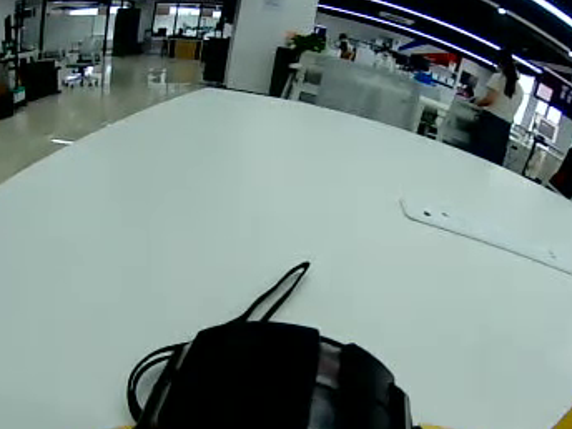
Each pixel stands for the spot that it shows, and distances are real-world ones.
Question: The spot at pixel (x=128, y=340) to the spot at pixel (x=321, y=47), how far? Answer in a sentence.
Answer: The distance from the spot at pixel (x=128, y=340) to the spot at pixel (x=321, y=47) is 383.6 cm.

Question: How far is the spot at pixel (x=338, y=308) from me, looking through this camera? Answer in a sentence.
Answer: The spot at pixel (x=338, y=308) is at a depth of 22.7 cm.

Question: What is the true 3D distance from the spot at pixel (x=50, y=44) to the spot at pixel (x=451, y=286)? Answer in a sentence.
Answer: The spot at pixel (x=50, y=44) and the spot at pixel (x=451, y=286) are 624.4 cm apart.

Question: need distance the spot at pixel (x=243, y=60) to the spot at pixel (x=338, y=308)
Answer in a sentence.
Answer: The real-world distance between the spot at pixel (x=243, y=60) and the spot at pixel (x=338, y=308) is approximately 560.7 cm.

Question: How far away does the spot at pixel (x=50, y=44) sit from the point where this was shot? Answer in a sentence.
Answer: The camera's distance to the spot at pixel (x=50, y=44) comes out to 421.9 cm.

